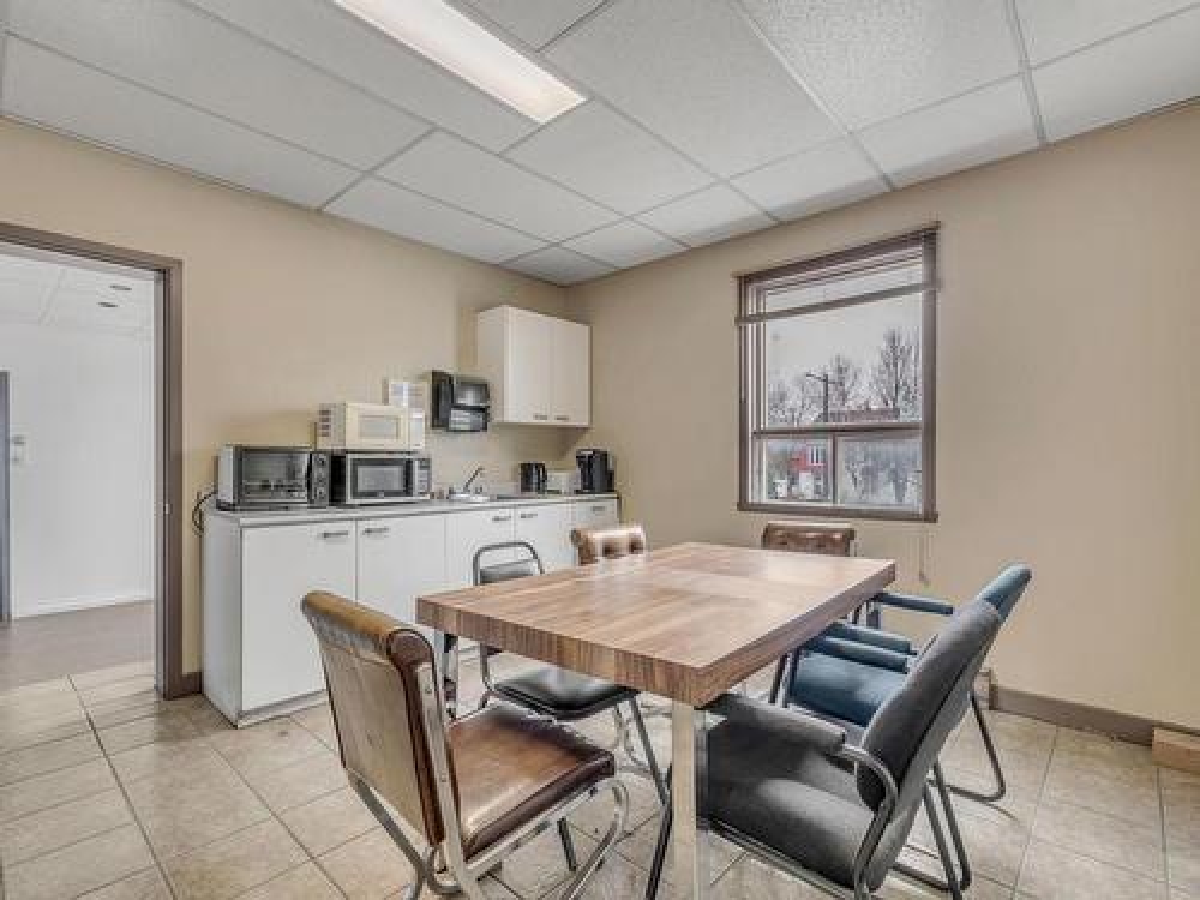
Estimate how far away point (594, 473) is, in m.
4.594
